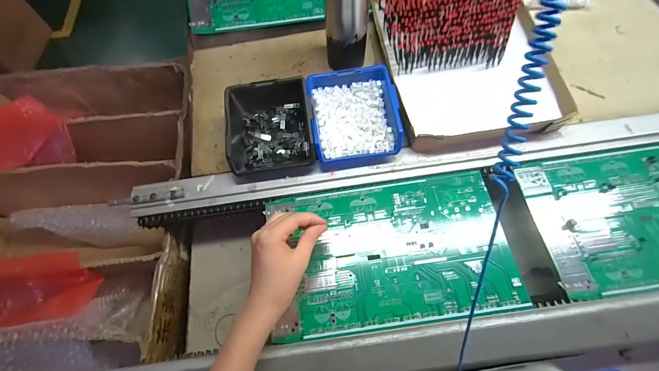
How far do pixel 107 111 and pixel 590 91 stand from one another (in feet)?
3.087

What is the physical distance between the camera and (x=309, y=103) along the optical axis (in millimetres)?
443

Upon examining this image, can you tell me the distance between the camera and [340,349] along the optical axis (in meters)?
0.355

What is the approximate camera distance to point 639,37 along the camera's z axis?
0.548 m

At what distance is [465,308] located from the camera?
0.370 meters

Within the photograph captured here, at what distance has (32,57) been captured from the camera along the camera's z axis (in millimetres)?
1456

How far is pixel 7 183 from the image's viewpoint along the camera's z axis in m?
0.544

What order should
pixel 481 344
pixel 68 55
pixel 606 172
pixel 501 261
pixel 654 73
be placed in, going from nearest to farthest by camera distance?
pixel 481 344 < pixel 501 261 < pixel 606 172 < pixel 654 73 < pixel 68 55

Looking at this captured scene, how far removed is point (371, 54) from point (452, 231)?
1.064 ft

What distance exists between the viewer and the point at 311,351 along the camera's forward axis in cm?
35.8

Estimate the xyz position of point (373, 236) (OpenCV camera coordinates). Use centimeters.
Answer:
(5.8, 6.7, 42.0)

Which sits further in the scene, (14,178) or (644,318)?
(14,178)

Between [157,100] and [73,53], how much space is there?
134.7 cm

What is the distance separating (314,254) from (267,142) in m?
0.187

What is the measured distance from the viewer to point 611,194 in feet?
1.384

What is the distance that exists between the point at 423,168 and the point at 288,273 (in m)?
0.244

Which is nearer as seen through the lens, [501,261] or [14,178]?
[501,261]

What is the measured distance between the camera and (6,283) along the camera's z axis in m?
0.479

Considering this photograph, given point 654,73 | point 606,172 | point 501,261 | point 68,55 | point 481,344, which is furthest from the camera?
point 68,55

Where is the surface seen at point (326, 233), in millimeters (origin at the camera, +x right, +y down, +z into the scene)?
(-4, 65, 425)

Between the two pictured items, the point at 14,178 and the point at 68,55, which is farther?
the point at 68,55

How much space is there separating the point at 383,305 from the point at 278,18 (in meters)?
0.481

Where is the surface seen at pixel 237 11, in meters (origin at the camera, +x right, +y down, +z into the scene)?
(-0.155, -0.291, 0.531)
